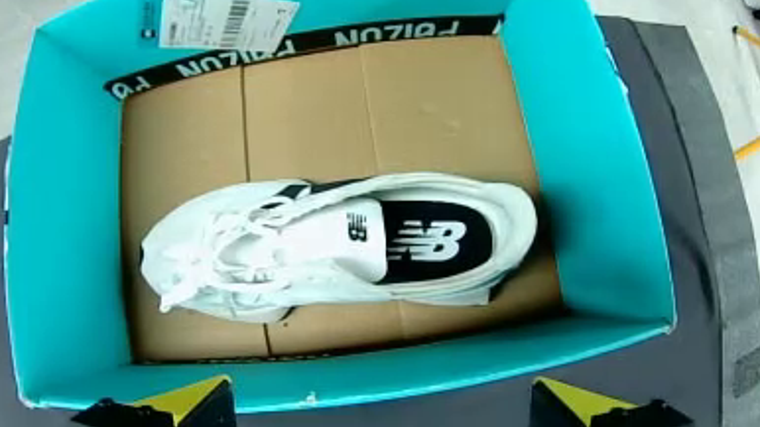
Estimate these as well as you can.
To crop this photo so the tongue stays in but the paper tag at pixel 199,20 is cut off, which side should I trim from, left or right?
left
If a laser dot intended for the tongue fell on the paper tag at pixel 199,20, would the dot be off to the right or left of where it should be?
left
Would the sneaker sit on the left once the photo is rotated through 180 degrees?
no
